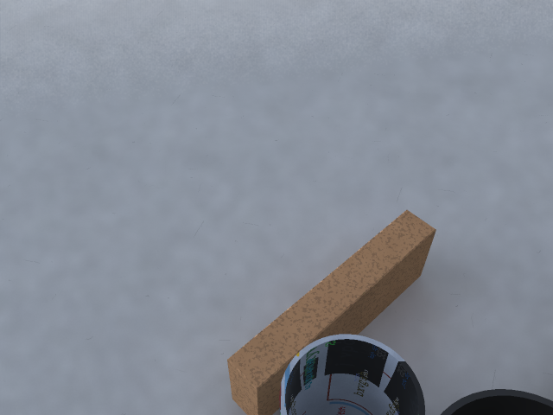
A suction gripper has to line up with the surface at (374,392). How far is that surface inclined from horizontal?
84 deg
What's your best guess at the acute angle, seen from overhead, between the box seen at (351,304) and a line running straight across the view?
44 deg
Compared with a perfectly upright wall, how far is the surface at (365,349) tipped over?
1 deg
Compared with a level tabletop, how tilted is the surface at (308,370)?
87 deg
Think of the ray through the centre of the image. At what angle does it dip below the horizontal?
49 deg
